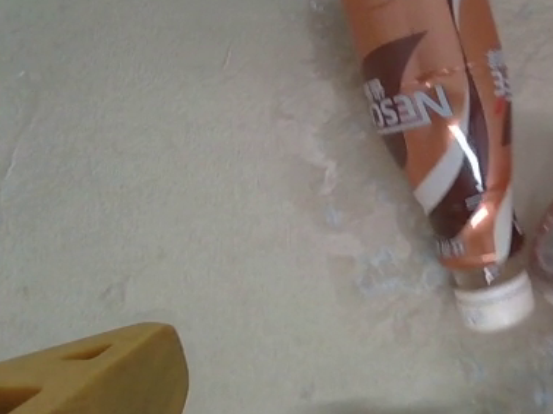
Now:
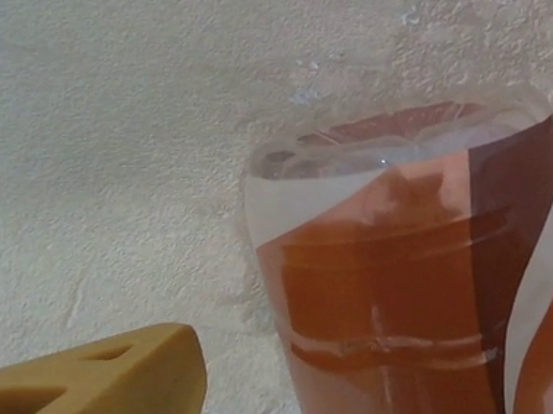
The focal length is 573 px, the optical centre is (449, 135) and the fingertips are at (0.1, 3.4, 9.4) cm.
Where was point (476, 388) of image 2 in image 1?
[441, 3]
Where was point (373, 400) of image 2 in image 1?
[398, 15]
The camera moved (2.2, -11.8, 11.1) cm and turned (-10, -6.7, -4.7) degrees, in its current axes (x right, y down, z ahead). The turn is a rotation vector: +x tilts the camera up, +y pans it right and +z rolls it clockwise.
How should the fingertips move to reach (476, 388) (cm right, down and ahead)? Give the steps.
In image 1: (441, 3)
Lens distortion: small
With the camera's turn undone = (441, 3) rotated by (10, 6.7, 4.7) degrees = (526, -107)
Shift in y = -107 - 388 = -495 px
Pixels from centre = -107 - 135 = -242 px
Depth = (focal length · move down - pixels from centre · move ahead) / shift = (573 · (-11.8) - (-242) · 11.1) / (-495) = (-6761.4 - (-2686.2)) / (-495) = -4075.2 / (-495) = 8.2 cm
Right of the camera = (x - centre x) · depth / focal length = (476 - 449) · 8.2 / 573 = 0.4 cm
Down from the camera = (y - centre y) · depth / focal length = (388 - 135) · 8.2 / 573 = 3.6 cm
Offset = (right, down, depth) - fingertips = (0.4, 3.6, 8.2) - (0.1, 3.4, 9.4) = (0.3, 0.2, -1.2) cm
Would closing now pinch that exact spot? yes
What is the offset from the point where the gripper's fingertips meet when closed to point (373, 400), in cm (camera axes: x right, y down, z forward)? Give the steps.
In image 1: (398, 15)
Lens distortion: small
With the camera's turn undone = (398, 15) rotated by (10, 6.7, 4.7) degrees = (479, -95)
Shift in y = -95 - 400 = -495 px
Pixels from centre = -95 - 135 = -230 px
Depth = (focal length · move down - pixels from centre · move ahead) / shift = (573 · (-11.8) - (-230) · 11.1) / (-495) = (-6761.4 - (-2553)) / (-495) = -4208.4 / (-495) = 8.5 cm
Right of the camera = (x - centre x) · depth / focal length = (373 - 449) · 8.5 / 573 = -1.1 cm
Down from the camera = (y - centre y) · depth / focal length = (400 - 135) · 8.5 / 573 = 3.9 cm
Offset = (right, down, depth) - fingertips = (-1.1, 3.9, 8.5) - (0.1, 3.4, 9.4) = (-1.2, 0.5, -0.9) cm
Would closing now pinch that exact spot? yes
